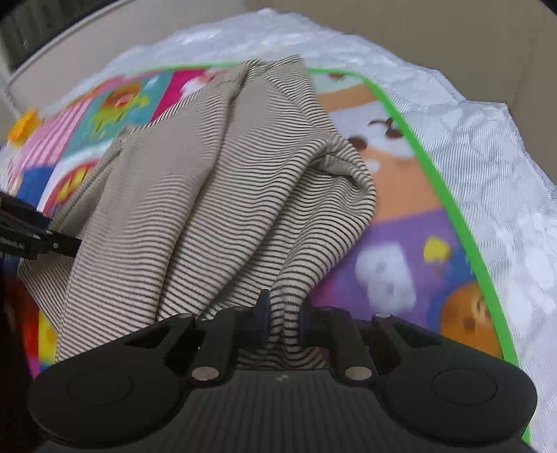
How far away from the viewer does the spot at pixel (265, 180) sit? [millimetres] 159
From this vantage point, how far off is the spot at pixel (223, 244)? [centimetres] 14.2
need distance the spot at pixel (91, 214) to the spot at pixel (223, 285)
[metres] 0.153
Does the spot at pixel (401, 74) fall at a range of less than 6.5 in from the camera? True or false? false
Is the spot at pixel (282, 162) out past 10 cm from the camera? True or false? true
